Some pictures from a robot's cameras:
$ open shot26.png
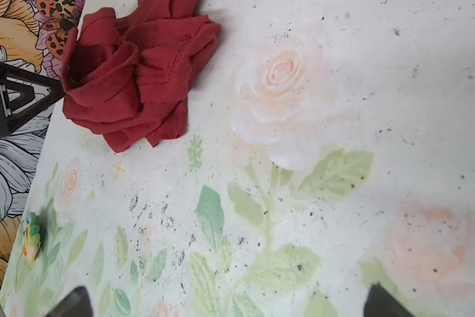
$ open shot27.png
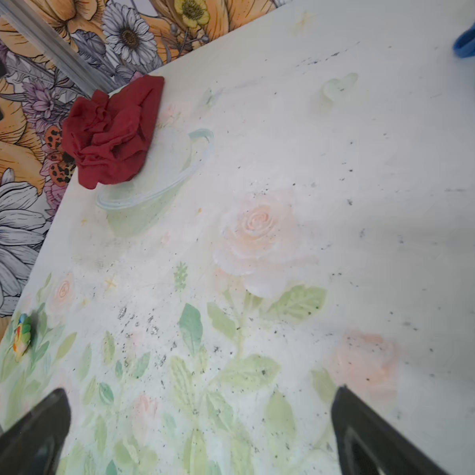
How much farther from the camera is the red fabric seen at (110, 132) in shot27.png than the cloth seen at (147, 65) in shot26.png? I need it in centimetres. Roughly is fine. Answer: 12 cm
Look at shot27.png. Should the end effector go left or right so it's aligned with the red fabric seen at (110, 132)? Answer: Left
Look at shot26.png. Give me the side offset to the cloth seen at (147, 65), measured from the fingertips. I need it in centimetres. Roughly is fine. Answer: 8 cm left
